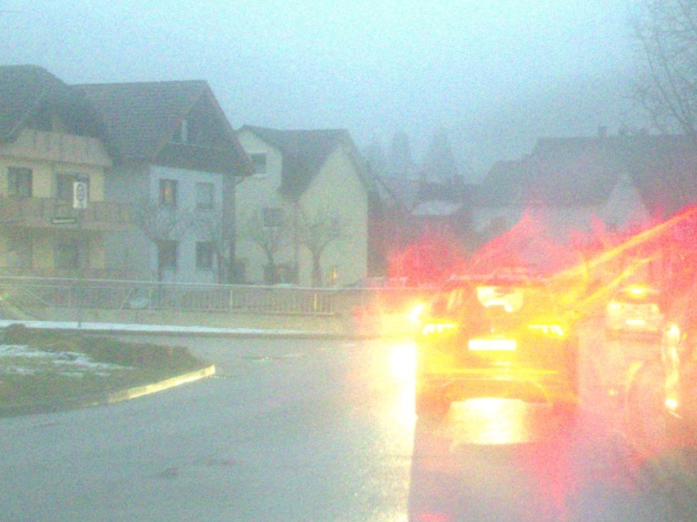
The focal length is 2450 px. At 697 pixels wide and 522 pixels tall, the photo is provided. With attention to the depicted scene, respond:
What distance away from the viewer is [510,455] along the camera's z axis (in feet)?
87.0

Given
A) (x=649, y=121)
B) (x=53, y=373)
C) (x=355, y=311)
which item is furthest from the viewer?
(x=355, y=311)

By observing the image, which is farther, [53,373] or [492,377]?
[53,373]

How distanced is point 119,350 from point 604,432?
1410 centimetres

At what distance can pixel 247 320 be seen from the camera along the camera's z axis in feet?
187

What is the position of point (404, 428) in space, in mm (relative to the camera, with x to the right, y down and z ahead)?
(605, 1797, 26343)

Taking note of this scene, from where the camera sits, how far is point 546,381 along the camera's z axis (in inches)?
1042

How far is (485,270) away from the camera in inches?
1042

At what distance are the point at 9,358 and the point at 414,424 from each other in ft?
45.2

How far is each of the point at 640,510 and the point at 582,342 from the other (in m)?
9.89

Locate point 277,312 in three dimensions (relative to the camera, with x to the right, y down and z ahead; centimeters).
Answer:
(-164, 119, 5707)

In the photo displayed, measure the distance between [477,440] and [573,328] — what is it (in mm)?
1601

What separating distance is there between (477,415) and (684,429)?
559cm

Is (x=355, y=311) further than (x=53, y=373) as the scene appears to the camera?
Yes

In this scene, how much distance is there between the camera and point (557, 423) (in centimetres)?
2636

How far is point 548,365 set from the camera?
1042 inches

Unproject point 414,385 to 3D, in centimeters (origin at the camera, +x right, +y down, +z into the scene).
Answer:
(71, 134, 2645)

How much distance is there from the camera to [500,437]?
1040 inches

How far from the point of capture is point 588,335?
26473 mm

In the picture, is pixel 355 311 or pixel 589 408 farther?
pixel 355 311

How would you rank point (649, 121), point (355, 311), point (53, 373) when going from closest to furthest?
point (649, 121), point (53, 373), point (355, 311)

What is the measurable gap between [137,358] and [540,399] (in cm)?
1363

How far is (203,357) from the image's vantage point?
126 feet
